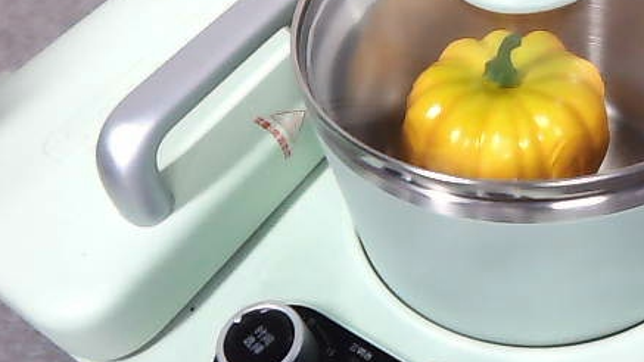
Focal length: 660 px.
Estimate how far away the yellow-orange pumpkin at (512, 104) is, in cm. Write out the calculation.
True span ≈ 7.7 cm
Opposite edges: (405, 100), (607, 108)
Span in the image = √((607 - 405)² + (108 - 100)²) = 202 px
Depth = focal length × true span / span in the image = 660 × 7.7 / 202 = 25.2 cm
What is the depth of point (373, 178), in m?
0.20
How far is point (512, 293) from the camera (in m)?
0.21
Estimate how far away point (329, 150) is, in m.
0.21
